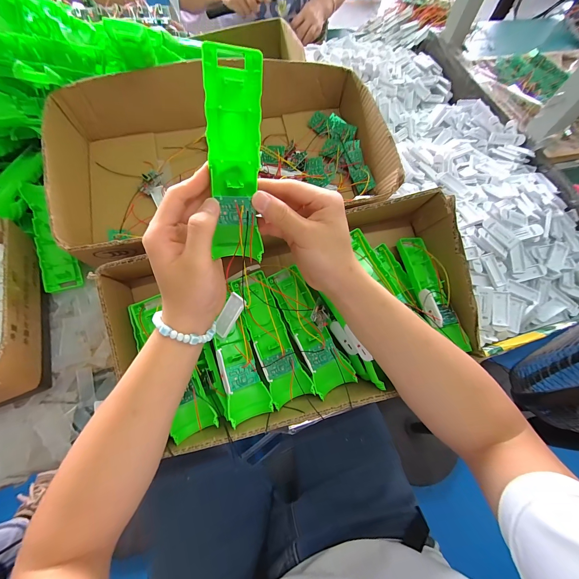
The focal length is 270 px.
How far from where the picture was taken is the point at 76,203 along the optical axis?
0.358 meters

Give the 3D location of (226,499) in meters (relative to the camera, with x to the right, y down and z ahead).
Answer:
(-0.105, 0.347, 0.447)

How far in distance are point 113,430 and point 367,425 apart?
0.417 meters

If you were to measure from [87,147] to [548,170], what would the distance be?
0.765 meters

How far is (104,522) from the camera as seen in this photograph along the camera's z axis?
0.230 meters

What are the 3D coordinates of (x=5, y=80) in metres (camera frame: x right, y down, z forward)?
(-0.385, -0.283, 0.368)

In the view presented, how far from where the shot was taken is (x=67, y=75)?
1.199 feet

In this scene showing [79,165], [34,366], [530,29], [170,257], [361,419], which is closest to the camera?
[170,257]

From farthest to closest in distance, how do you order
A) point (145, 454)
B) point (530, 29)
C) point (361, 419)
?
point (530, 29), point (361, 419), point (145, 454)

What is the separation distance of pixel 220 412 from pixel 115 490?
0.107 meters

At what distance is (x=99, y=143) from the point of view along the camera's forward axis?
40.7 centimetres

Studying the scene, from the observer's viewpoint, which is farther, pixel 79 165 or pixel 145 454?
pixel 79 165

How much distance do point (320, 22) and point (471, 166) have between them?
23.98 inches

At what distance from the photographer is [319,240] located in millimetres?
239

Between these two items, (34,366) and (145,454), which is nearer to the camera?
(145,454)

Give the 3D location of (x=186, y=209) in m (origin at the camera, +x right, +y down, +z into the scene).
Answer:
(-0.087, -0.068, 0.231)

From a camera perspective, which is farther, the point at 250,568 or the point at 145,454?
the point at 250,568

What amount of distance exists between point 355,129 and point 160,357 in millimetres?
412

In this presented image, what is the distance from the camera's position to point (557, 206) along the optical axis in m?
0.434

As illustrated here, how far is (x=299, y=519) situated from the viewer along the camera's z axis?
432 mm

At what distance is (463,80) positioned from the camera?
61.0 cm

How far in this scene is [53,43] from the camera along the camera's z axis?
358mm

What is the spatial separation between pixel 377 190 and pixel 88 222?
40.4 cm
